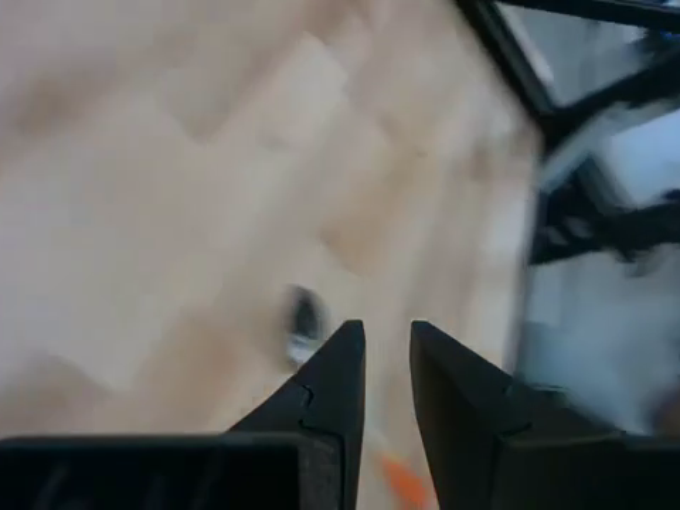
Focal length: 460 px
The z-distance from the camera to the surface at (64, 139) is 8.2 in.
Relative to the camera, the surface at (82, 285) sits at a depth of 7.8 in.
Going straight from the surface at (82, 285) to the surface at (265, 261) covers 3.8 in.
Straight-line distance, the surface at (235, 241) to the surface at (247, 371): 2.8 in.
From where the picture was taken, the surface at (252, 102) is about 11.5 in away.
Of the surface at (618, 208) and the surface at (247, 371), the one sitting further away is the surface at (618, 208).
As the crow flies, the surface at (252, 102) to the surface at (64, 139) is 4.6 in.
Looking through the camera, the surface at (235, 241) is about 10.1 in away.
